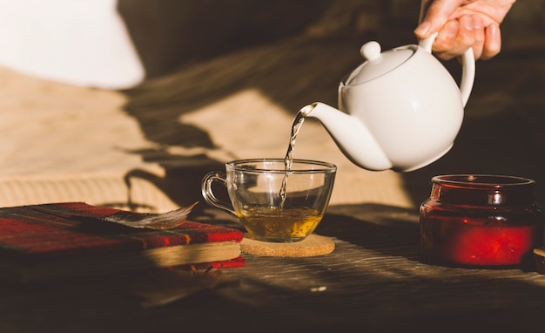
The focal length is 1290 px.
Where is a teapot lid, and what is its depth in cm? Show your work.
Location: (379, 62)
Edge pixels: (346, 80), (416, 45)
Size in the image = sqrt((416 - 346)**2 + (80 - 45)**2) = 78 px
True size ~ 8.2 cm
Depth = focal length * true size / size in the image = 1290 * 8.2 / 78 = 135.6 cm
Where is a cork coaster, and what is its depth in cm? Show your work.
Location: (289, 248)
Edge pixels: (240, 248), (334, 246)
Size in the image = sqrt((334 - 240)**2 + (248 - 246)**2) = 94 px
True size ~ 9.9 cm
Depth = focal length * true size / size in the image = 1290 * 9.9 / 94 = 135.9 cm
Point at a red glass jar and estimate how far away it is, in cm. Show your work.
Location: (481, 220)
Edge pixels: (420, 223), (544, 219)
Size in the image = sqrt((544 - 420)**2 + (223 - 219)**2) = 124 px
True size ~ 12.5 cm
Depth = focal length * true size / size in the image = 1290 * 12.5 / 124 = 130.0 cm
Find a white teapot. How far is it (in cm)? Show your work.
Location: (397, 107)
Edge pixels: (331, 135), (474, 74)
Size in the image = sqrt((474 - 331)**2 + (135 - 74)**2) = 155 px
True size ~ 16.1 cm
Depth = focal length * true size / size in the image = 1290 * 16.1 / 155 = 134.0 cm
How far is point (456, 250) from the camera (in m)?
1.294
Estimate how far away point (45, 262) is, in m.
1.171
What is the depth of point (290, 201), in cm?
138.0
